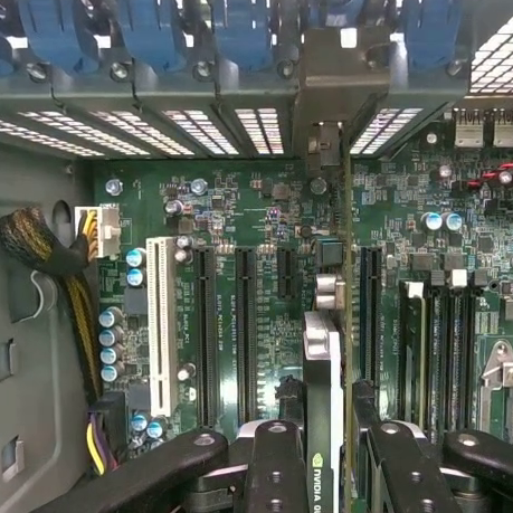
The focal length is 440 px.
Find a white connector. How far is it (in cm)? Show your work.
Pixel: (159, 247)
Edges: (160, 237), (164, 415)
Apparent span = sqrt((164 - 160)**2 + (415 - 237)**2) = 178 px
Real span ~ 8.5 cm
Depth = focal length * real span / apparent span = 440 * 8.5 / 178 = 21.0 cm
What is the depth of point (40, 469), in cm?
18.4
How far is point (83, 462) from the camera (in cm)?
21.8
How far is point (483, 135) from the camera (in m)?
0.202
